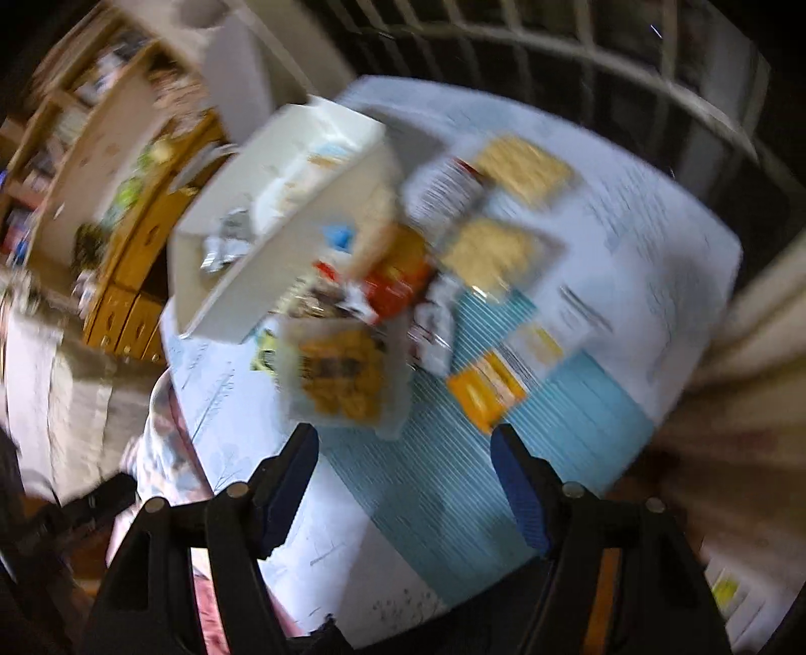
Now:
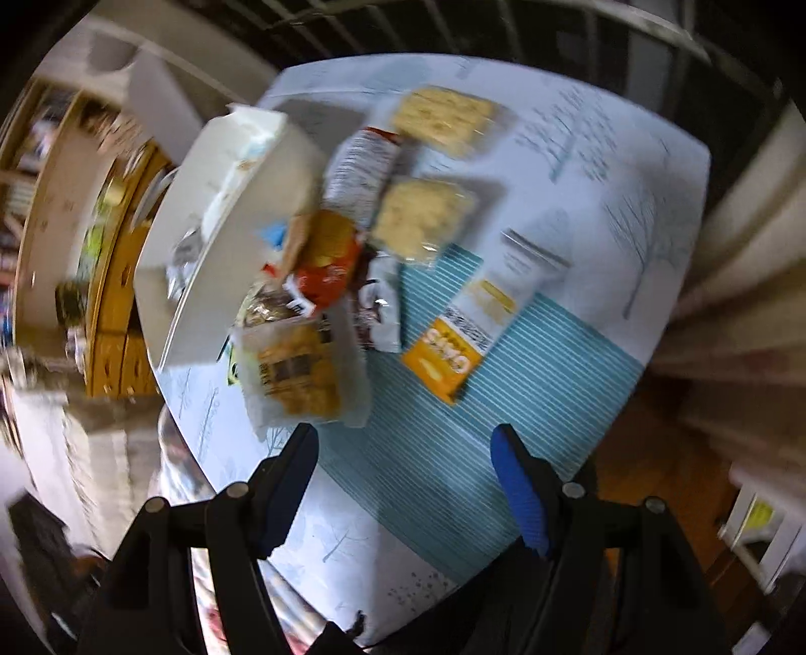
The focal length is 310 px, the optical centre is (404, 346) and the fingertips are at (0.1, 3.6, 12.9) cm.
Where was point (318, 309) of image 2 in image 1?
[379, 319]
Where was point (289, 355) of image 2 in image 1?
[337, 356]
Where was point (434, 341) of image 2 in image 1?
[486, 373]
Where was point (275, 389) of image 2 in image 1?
[312, 385]
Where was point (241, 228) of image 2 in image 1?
[308, 220]
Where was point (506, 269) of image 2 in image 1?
[560, 321]
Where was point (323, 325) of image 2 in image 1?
[377, 333]
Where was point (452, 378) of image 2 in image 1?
[495, 411]
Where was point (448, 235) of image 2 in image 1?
[518, 279]
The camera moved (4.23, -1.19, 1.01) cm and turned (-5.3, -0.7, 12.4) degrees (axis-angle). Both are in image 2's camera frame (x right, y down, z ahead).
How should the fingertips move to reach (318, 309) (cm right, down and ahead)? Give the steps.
Match in image 1: (379, 319)
Lens distortion: small
Corrected for the turn = (379, 319) rotated by (5.3, 0.7, -12.4) degrees = (374, 296)
Parallax in x = 374 − 318 = 56 px
Pixels from centre = 374 − 404 = -30 px
Depth = (focal length × move right − pixels from centre × move ahead) ÷ parallax = (310 × 4.23 − (-30) × 1.01) ÷ 56 = (1311.3 − (-30.3)) ÷ 56 = 1341.6 ÷ 56 = 24.0 cm
Right of the camera ≈ -6.8 cm
Down from the camera ≈ -2.9 cm
From the fingertips = (right, down, depth) − fingertips = (-6.8, -2.9, 24.0) − (0.1, 3.6, 12.9) = (-6.9, -6.5, 11.1) cm
Is that point where the fingertips would close? no
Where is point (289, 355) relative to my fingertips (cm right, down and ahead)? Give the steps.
Match in image 1: (337, 356)
Lens distortion: too large to triangulate
Estimated depth ≈ 23.9 cm
Right of the camera ≈ -9.3 cm
Down from the camera ≈ 0.8 cm
From the fingertips = (right, down, depth) − fingertips = (-9.3, 0.8, 23.9) − (0.1, 3.6, 12.9) = (-9.4, -2.8, 11.0) cm
Is that point where the fingertips would close? no
